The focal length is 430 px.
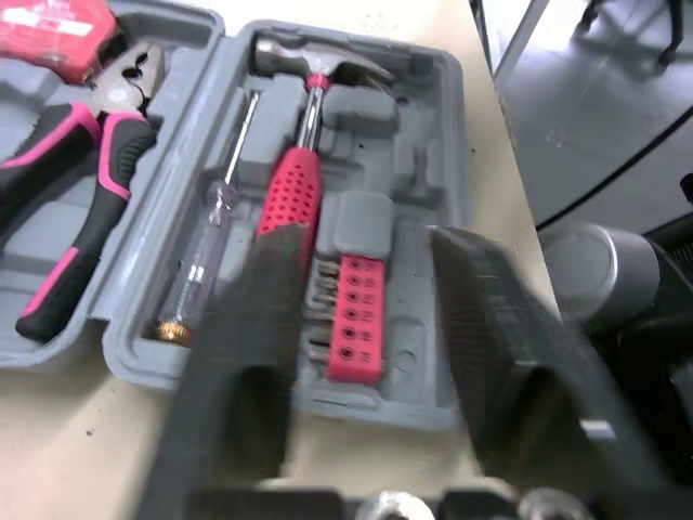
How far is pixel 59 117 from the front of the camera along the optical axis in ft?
0.546

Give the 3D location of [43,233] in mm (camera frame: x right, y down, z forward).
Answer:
(-112, -10, 155)

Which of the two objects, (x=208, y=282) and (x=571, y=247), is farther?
(x=571, y=247)

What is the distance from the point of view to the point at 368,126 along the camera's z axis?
203mm

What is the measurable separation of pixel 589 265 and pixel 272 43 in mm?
278

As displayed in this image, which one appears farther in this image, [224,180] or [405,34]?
[405,34]

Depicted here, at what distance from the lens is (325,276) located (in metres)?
0.157

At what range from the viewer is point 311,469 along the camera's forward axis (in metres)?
0.134

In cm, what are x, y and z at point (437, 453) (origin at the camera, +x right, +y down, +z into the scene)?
(2.9, 6.3, 13.8)

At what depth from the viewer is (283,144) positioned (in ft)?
0.601

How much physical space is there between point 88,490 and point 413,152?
0.179 m

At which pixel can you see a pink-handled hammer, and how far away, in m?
(292, 193), 0.165 m

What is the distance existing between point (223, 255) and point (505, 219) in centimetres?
12.9

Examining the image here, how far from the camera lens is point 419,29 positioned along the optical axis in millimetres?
289

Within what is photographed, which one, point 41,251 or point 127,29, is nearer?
point 41,251

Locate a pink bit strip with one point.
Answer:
(353,321)

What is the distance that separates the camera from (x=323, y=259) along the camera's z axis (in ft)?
0.524

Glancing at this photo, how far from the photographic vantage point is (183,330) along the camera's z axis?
14.1 centimetres

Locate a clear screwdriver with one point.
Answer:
(211, 254)

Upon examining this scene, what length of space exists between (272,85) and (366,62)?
0.049m
